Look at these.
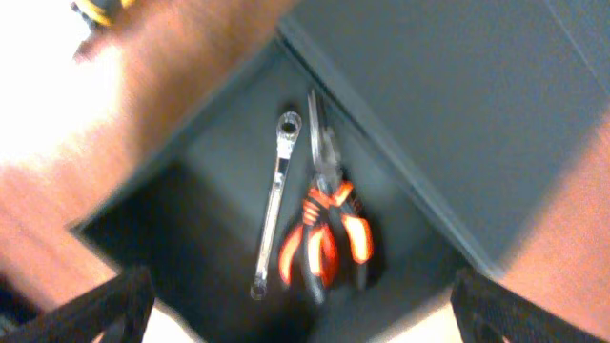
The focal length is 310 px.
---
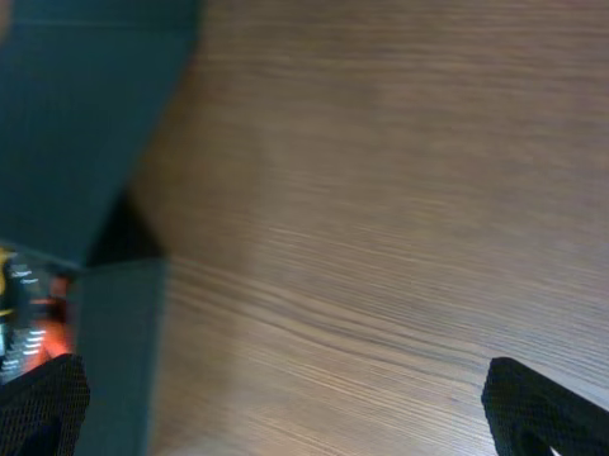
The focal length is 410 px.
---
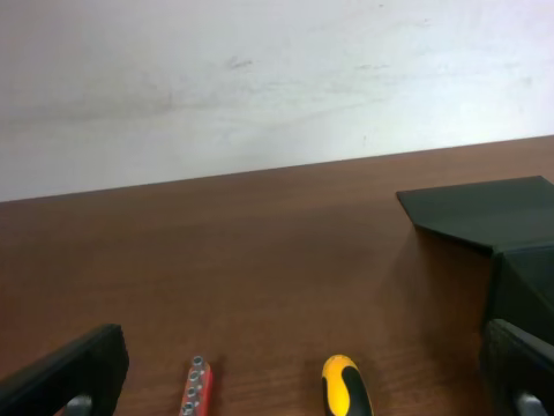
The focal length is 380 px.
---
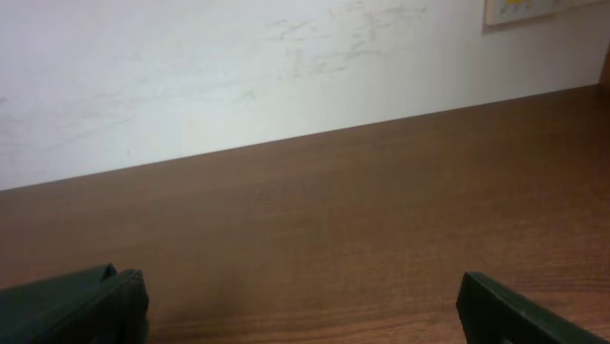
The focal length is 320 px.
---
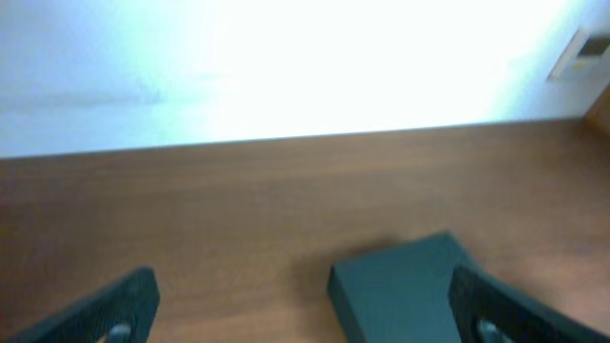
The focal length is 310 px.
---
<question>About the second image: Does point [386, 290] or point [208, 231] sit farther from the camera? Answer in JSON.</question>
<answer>{"answer": "point [208, 231]"}</answer>
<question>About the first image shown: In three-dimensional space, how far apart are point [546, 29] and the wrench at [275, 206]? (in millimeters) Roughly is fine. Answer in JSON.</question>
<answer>{"answer_mm": 255}</answer>
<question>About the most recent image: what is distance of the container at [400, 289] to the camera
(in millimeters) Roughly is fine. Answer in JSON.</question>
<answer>{"answer_mm": 411}</answer>
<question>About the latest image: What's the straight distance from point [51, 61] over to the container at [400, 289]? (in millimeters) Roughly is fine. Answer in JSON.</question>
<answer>{"answer_mm": 715}</answer>
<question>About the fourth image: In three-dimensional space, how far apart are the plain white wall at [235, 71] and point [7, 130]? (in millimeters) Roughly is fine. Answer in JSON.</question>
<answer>{"answer_mm": 454}</answer>
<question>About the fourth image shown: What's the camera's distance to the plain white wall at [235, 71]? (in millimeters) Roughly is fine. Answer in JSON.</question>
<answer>{"answer_mm": 570}</answer>
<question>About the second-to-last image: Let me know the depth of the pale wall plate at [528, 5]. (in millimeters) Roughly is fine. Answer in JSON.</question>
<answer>{"answer_mm": 523}</answer>
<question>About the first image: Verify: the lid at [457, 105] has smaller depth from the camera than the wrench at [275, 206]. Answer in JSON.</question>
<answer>{"answer": true}</answer>
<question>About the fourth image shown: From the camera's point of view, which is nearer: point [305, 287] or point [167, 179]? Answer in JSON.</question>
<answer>{"answer": "point [305, 287]"}</answer>
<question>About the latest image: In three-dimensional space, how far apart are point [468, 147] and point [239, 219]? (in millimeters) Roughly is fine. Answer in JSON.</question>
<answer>{"answer_mm": 607}</answer>
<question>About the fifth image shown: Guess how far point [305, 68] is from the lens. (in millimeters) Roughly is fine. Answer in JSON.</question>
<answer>{"answer_mm": 678}</answer>
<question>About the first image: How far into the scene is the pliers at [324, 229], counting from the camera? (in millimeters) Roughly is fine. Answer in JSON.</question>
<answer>{"answer_mm": 261}</answer>
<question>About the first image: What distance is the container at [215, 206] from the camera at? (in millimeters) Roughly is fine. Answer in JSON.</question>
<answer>{"answer_mm": 275}</answer>
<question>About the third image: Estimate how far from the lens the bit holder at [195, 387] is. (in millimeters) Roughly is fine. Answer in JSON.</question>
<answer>{"answer_mm": 272}</answer>
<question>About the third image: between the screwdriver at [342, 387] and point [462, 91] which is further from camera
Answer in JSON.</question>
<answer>{"answer": "point [462, 91]"}</answer>
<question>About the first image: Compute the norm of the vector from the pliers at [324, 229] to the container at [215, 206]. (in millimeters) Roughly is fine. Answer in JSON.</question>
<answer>{"answer_mm": 99}</answer>
